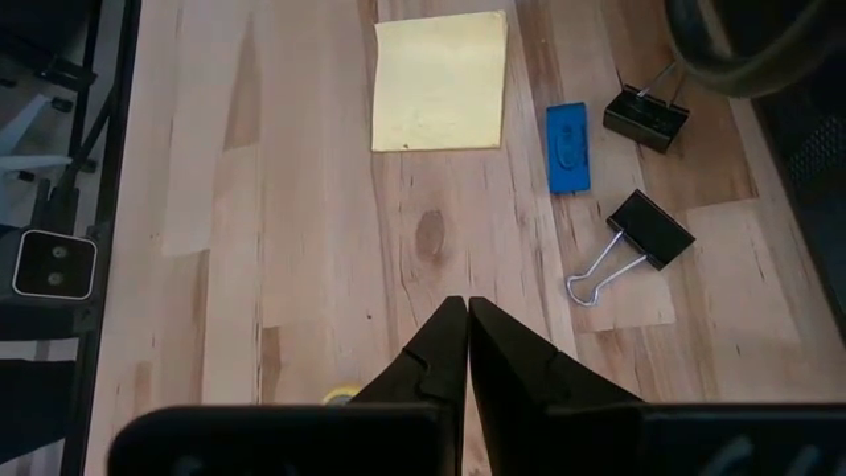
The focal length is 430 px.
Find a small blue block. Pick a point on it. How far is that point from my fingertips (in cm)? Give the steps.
Where the fingertips would meet: at (471, 312), depth: about 10.9 cm
Small blue block: at (569, 114), depth: about 21.7 cm
Ahead = object depth - fingertip depth = 21.7 - 10.9 = 10.8 cm
Right of the fingertips: about 6.0 cm
Down from the fingertips: about -8.2 cm
Straight-line distance = sqrt(ahead^2 + right^2 + down^2) = sqrt(10.8^2 + 6.0^2 + (-8.2)^2) = 14.8 cm
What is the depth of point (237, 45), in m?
0.321
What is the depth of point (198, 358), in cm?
26.6
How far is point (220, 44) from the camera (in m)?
0.328
